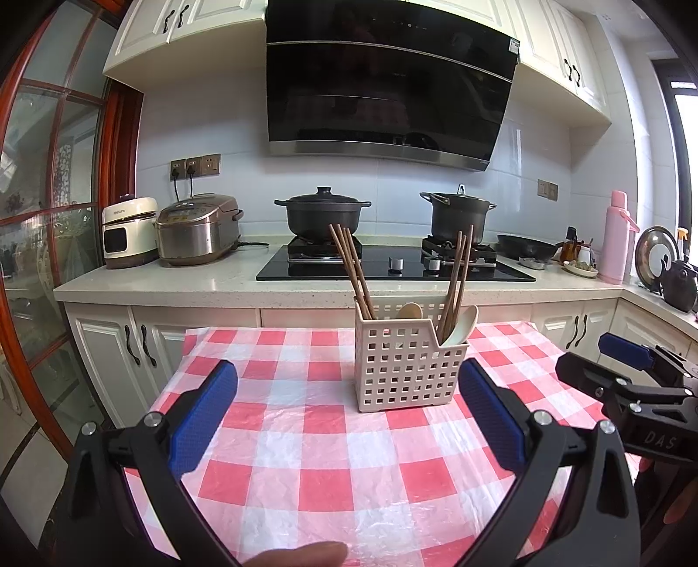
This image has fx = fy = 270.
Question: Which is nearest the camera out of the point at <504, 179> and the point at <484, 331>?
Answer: the point at <484, 331>

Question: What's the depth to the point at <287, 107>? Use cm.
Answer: approximately 77.6 cm

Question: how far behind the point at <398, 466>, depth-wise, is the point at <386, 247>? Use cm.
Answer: approximately 75.8 cm

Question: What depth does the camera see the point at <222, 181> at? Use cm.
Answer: approximately 100.3 cm

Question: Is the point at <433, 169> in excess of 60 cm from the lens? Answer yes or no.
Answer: yes

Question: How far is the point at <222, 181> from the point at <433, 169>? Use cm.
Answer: approximately 92.0 cm

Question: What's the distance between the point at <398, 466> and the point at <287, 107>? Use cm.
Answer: approximately 102.4 cm

